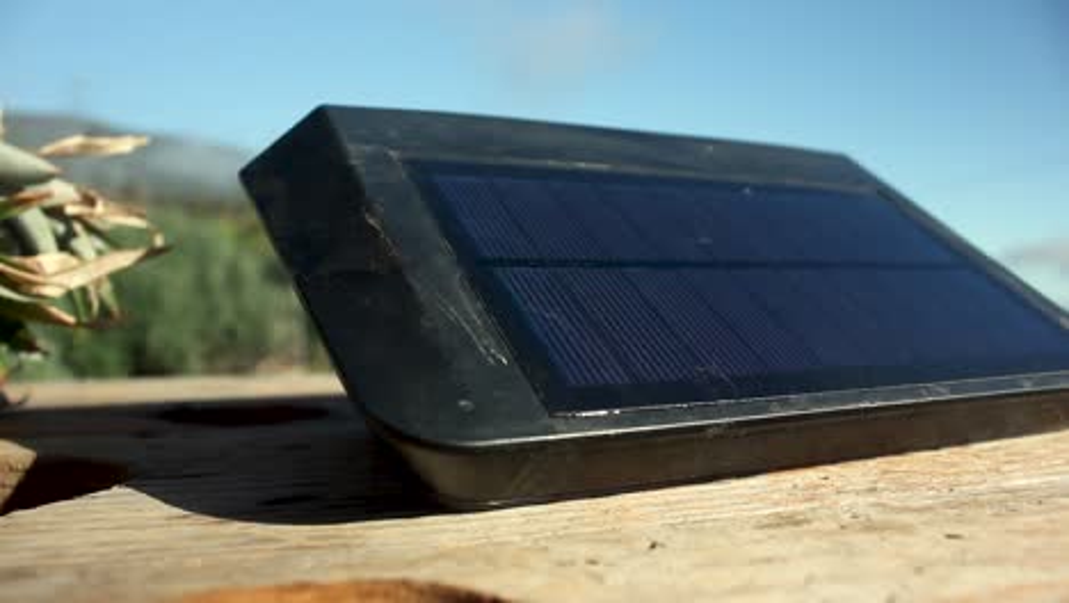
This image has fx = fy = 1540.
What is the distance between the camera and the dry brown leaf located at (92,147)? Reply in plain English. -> The camera sees the dry brown leaf located at (92,147) at a depth of 45.2cm.
